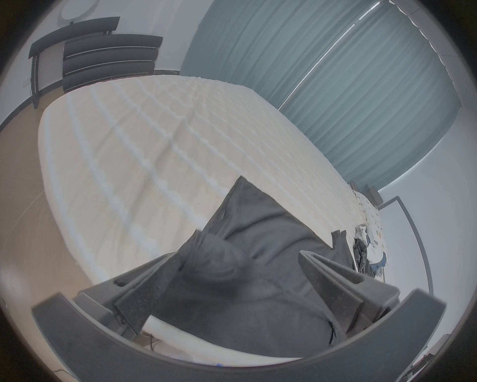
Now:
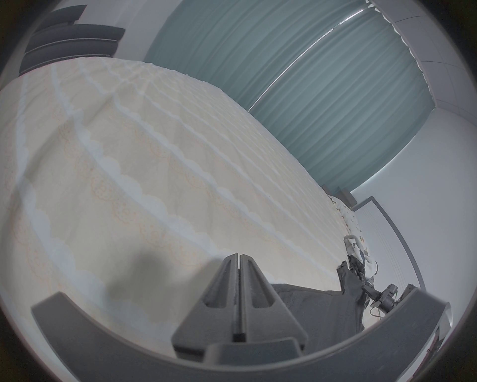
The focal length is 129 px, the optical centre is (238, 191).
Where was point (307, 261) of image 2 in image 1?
[298, 206]
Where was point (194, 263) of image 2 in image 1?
[235, 176]
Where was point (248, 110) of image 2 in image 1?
[279, 108]
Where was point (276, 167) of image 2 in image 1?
[291, 153]
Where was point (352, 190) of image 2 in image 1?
[379, 188]
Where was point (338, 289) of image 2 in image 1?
[329, 244]
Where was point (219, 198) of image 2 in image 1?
[247, 159]
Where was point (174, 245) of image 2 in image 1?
[229, 168]
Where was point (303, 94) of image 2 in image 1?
[330, 91]
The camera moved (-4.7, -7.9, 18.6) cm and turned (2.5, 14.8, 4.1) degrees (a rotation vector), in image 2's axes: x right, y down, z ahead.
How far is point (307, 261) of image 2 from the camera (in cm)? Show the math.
In image 1: (298, 206)
Lens distortion: too large to triangulate
Estimated depth ≈ 20.8 cm
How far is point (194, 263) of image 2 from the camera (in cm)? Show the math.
In image 1: (235, 176)
Lens distortion: too large to triangulate
Estimated depth ≈ 9.5 cm
